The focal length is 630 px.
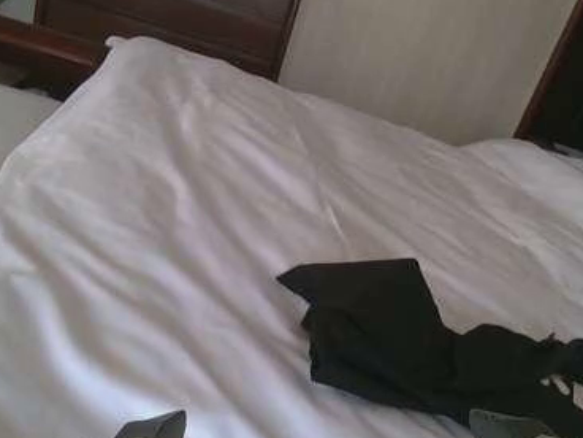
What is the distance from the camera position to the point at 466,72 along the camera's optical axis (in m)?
3.695

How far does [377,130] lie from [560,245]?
1.855 ft

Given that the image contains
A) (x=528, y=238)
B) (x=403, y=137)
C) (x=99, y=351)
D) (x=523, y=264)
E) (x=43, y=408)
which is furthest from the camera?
(x=403, y=137)

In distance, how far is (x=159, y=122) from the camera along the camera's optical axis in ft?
3.287

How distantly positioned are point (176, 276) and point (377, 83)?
3265 mm

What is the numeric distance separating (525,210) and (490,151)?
2.000ft

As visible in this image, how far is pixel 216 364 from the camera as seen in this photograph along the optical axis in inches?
18.03

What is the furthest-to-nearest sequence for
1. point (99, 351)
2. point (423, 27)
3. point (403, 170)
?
point (423, 27) > point (403, 170) > point (99, 351)

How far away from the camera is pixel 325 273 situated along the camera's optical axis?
0.623 m

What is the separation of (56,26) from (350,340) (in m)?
2.839

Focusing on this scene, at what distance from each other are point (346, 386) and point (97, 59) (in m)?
1.293

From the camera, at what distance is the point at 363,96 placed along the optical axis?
368.1cm

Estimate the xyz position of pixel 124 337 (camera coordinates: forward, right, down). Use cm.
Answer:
(45.0, -12.2, 8.6)

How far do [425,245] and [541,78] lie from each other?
10.651 ft

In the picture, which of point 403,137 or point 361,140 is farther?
point 403,137

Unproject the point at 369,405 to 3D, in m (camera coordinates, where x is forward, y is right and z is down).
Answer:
(0.468, 0.060, 0.143)

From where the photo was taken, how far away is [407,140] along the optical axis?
1.582 m

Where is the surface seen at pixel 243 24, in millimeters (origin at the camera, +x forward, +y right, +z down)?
(3019, -226, -901)

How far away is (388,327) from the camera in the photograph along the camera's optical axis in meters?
0.544

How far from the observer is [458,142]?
3.851 m

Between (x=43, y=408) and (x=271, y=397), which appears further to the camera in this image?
(x=271, y=397)

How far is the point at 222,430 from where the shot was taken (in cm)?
39.1

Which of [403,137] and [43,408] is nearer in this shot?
[43,408]
